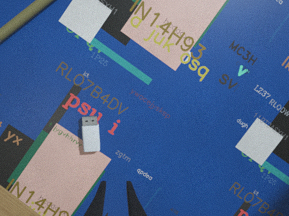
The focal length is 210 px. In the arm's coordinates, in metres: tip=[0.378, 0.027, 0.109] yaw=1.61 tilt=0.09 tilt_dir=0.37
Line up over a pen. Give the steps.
Pen: pixel (36, 6)
Spot straight below the gripper: (114, 126)
Offset right in the picture ≈ -0.069 m
Offset up in the picture ≈ 0.112 m
Picture right, in the arm's axes = (cos(yaw), sin(yaw)) = (cos(1.61), sin(1.61)) = (-0.039, 0.999)
Picture up, in the arm's axes = (-sin(yaw), cos(yaw)) = (-0.999, -0.039)
Move = offset right × picture right + offset up × picture up = -0.069 × (-0.039, 0.999) + 0.112 × (-0.999, -0.039) = (-0.109, -0.073) m
New position = tip + move = (0.378, 0.027) + (-0.109, -0.073) = (0.269, -0.046) m
Length of the move = √((-0.109)² + (-0.073)²) = 0.131 m
Lined up before moving (within 0.02 m)? 0.131 ≥ 0.02, so no
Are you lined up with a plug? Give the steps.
Plug: pixel (91, 134)
Spot straight below the gripper: (114, 126)
Offset right in the picture ≈ -0.022 m
Offset up in the picture ≈ -0.005 m
Picture right, in the arm's axes = (cos(yaw), sin(yaw)) = (cos(1.61), sin(1.61)) = (-0.039, 0.999)
Picture up, in the arm's axes = (-sin(yaw), cos(yaw)) = (-0.999, -0.039)
Move = offset right × picture right + offset up × picture up = -0.022 × (-0.039, 0.999) + (-0.005) × (-0.999, -0.039) = (0.006, -0.022) m
New position = tip + move = (0.378, 0.027) + (0.006, -0.022) = (0.384, 0.005) m
Length of the move = √(0.006² + (-0.022)²) = 0.023 m
Lined up (within 0.02 m)? 0.023 ≥ 0.02, so no
